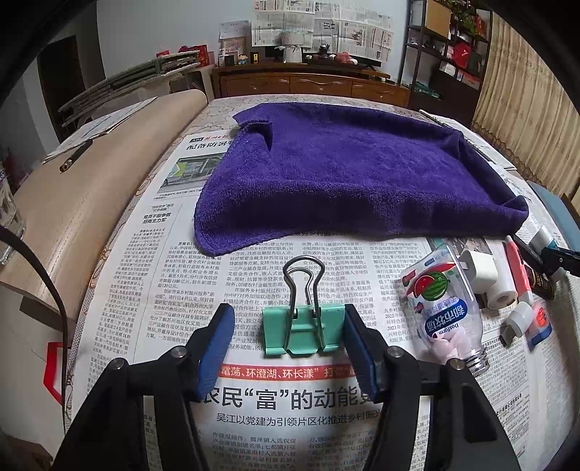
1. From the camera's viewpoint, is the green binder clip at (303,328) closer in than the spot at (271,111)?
Yep.
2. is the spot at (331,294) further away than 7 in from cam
Nope.
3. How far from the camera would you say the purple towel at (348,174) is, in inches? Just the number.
8.0
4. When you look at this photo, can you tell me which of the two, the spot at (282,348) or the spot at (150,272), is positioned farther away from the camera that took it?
spot at (150,272)
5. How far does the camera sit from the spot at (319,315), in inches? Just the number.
4.2
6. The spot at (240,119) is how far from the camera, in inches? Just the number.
9.6
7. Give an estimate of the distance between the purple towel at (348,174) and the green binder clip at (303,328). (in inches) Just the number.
6.2
